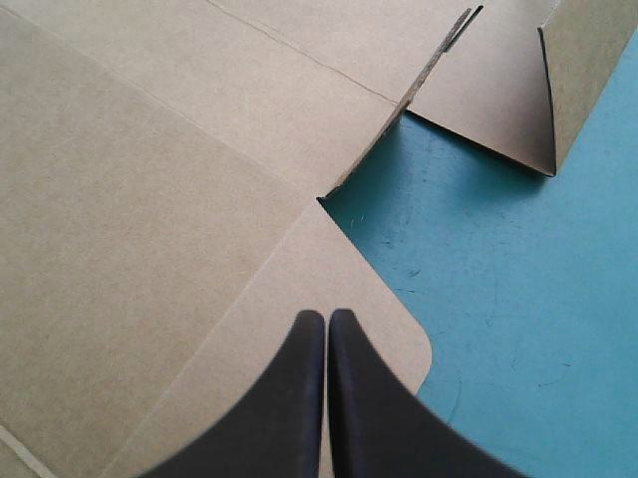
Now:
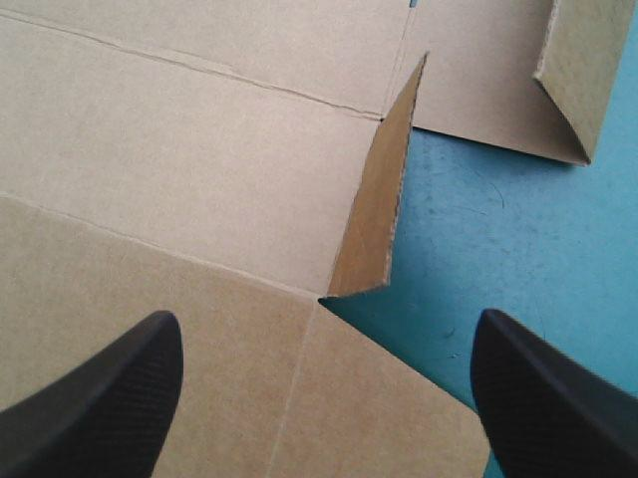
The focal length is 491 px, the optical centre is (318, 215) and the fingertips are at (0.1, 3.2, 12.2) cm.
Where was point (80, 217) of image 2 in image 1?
[141, 86]
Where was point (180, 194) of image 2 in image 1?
[230, 100]
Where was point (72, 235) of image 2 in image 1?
[126, 95]
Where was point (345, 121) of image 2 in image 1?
[375, 102]
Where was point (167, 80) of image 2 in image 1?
[249, 37]
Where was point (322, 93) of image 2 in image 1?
[363, 80]
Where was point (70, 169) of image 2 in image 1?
[147, 57]
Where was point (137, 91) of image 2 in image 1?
[223, 35]
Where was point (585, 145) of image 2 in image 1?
[558, 144]
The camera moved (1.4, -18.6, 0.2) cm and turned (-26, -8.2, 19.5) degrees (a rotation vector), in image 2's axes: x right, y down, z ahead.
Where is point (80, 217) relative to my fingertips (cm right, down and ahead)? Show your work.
Match in image 1: (141, 86)
Lens distortion: small
Without the rotation = (141, 86) rotated by (26, 8.2, -19.5) degrees = (107, -110)
Parallax in y = -110 - 217 = -327 px
Pixels from centre = -110 - 215 = -325 px
Depth = (focal length · move down - pixels from centre · move ahead) / parallax = (491 · (-18.6) - (-325) · 0.2) / (-327) = (-9132.6 - (-65)) / (-327) = -9067.6 / (-327) = 27.7 cm
Right of the camera = (x - centre x) · depth / focal length = (80 - 318) · 27.7 / 491 = -13.4 cm
Down from the camera = (y - centre y) · depth / focal length = (217 - 215) · 27.7 / 491 = 0.1 cm
Offset = (right, down, depth) - fingertips = (-13.4, 0.1, 27.7) - (0.1, 3.2, 12.2) = (-13.5, -3.1, 15.5) cm
Between the fingers? no
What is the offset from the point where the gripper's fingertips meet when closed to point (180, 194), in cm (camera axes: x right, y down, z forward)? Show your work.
Match in image 1: (230, 100)
Lens distortion: small
Without the rotation = (230, 100) rotated by (26, 8.2, -19.5) degrees = (206, -137)
Parallax in y = -137 - 194 = -331 px
Pixels from centre = -137 - 215 = -352 px
Depth = (focal length · move down - pixels from centre · move ahead) / parallax = (491 · (-18.6) - (-352) · 0.2) / (-331) = (-9132.6 - (-70.4)) / (-331) = -9062.2 / (-331) = 27.4 cm
Right of the camera = (x - centre x) · depth / focal length = (180 - 318) · 27.4 / 491 = -7.7 cm
Down from the camera = (y - centre y) · depth / focal length = (194 - 215) · 27.4 / 491 = -1.2 cm
Offset = (right, down, depth) - fingertips = (-7.7, -1.2, 27.4) - (0.1, 3.2, 12.2) = (-7.8, -4.4, 15.2) cm
Between the fingers? no
